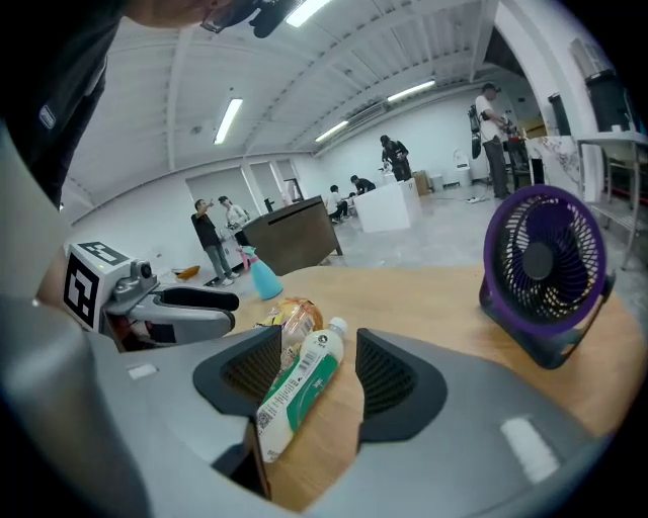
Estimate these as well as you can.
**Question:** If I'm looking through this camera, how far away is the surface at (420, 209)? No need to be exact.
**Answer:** 2.3 meters, roughly.

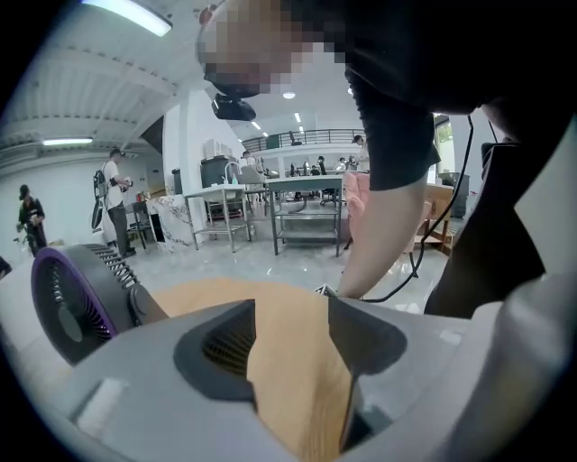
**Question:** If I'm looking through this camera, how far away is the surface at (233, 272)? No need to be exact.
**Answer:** 1.1 meters, roughly.

